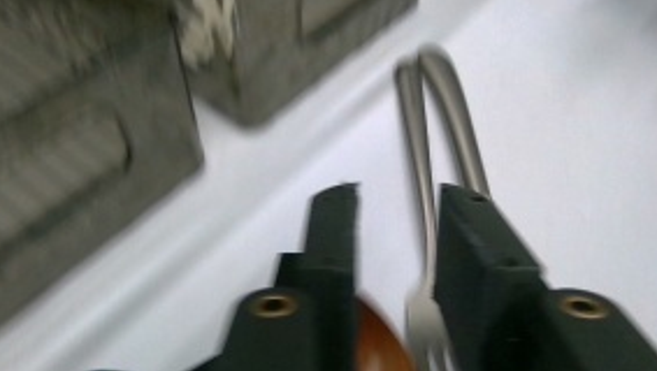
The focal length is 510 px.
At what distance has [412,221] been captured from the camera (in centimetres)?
21.7

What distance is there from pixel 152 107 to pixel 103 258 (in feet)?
0.217

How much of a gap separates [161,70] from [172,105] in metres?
0.017

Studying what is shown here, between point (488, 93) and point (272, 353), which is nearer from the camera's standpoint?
point (272, 353)

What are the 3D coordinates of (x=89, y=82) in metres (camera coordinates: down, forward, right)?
(-0.031, 0.156, -0.072)

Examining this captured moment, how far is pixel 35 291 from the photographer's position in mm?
187

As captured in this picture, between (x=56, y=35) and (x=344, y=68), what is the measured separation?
145 millimetres

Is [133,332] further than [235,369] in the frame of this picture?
Yes

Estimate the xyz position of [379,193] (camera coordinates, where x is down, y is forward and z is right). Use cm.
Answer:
(0.4, 22.7, 2.3)

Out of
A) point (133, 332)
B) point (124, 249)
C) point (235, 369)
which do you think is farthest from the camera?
point (124, 249)

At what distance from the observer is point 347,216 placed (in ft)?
0.310

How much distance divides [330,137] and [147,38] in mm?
104

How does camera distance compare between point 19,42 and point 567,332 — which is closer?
point 567,332

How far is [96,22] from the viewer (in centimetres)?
21.8

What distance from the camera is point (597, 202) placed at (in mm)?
225

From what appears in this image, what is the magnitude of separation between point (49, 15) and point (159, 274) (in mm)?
141

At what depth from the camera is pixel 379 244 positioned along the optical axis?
211 mm

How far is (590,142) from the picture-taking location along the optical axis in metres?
0.248

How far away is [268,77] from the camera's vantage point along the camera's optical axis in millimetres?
228

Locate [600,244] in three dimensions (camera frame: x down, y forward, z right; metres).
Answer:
(0.026, 0.212, 0.118)

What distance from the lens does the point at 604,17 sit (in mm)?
315

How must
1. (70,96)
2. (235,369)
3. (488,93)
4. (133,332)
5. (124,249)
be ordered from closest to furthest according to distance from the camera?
(235,369) < (70,96) < (133,332) < (124,249) < (488,93)

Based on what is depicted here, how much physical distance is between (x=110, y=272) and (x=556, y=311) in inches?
6.98
